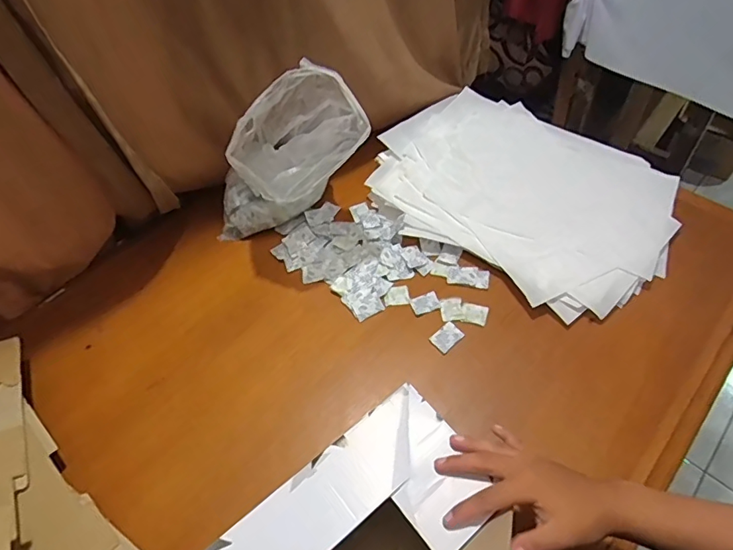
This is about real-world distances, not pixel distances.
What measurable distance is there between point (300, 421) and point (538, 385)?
0.294m

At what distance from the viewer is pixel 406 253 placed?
28.45 inches

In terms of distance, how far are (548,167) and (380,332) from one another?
1.221ft

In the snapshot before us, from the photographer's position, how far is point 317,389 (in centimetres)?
62.6

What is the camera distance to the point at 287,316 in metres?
0.685

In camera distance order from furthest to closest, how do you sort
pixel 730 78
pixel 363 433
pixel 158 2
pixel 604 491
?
pixel 730 78, pixel 158 2, pixel 363 433, pixel 604 491

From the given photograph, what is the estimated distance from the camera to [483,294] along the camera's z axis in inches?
26.60

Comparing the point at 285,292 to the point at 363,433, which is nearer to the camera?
the point at 363,433

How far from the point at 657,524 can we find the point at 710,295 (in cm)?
39.0

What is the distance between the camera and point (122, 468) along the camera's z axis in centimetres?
56.9

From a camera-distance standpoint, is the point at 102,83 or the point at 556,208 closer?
the point at 102,83

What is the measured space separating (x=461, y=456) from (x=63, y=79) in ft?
1.788

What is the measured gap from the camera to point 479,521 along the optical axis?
419mm

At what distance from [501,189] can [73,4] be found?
0.577 m

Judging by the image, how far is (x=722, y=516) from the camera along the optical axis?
37.3cm

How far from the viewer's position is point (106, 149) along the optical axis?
0.619 metres

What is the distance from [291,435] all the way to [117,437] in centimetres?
20.4

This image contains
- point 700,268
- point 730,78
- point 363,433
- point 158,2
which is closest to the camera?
point 363,433

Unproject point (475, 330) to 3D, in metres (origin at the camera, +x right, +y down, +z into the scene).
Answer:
(0.145, 0.074, 0.650)

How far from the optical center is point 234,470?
0.574 m

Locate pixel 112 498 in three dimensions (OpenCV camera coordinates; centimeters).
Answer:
(-27.5, 24.3, 54.8)

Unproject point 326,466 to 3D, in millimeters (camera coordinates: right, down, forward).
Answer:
(-37, 181, 468)

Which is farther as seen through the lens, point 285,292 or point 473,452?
point 285,292
